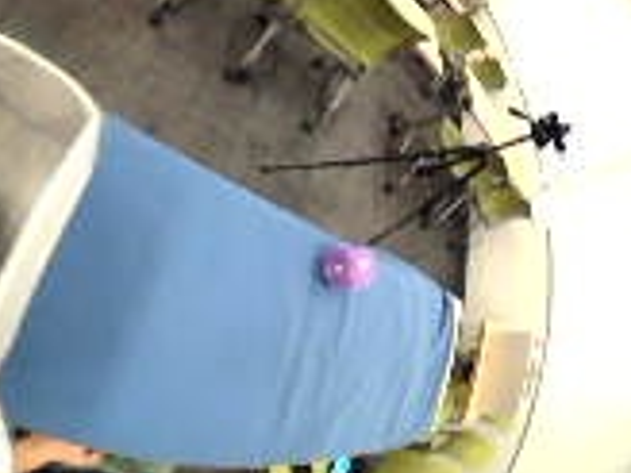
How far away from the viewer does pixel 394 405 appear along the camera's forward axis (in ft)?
2.51

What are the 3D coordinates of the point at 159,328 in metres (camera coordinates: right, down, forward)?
(-0.207, 0.138, 0.363)

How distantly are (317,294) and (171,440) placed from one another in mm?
367

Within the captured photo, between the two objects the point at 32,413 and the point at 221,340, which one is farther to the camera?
the point at 221,340

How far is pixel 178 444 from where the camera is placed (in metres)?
0.36

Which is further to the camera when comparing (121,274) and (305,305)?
(305,305)

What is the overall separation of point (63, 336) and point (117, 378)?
0.302 ft

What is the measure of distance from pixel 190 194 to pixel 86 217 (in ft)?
0.53

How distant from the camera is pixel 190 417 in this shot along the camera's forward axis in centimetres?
37.8

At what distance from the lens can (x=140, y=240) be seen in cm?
35.6

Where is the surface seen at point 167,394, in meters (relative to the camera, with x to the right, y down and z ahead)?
(-0.193, 0.237, 0.359)

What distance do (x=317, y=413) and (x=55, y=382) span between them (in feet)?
1.60

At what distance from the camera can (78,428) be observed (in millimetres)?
262

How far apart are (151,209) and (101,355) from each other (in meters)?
0.22

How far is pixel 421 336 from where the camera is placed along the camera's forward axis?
878mm

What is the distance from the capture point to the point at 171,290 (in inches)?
15.01

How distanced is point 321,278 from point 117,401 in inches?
16.55

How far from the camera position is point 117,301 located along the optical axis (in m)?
0.32

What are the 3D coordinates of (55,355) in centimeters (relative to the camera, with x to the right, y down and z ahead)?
(-30.4, 16.9, 25.7)

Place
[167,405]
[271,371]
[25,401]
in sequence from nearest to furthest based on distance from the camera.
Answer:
1. [25,401]
2. [167,405]
3. [271,371]

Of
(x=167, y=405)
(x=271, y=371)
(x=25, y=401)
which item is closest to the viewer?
(x=25, y=401)

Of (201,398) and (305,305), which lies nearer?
(201,398)

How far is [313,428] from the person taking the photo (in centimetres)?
56.7
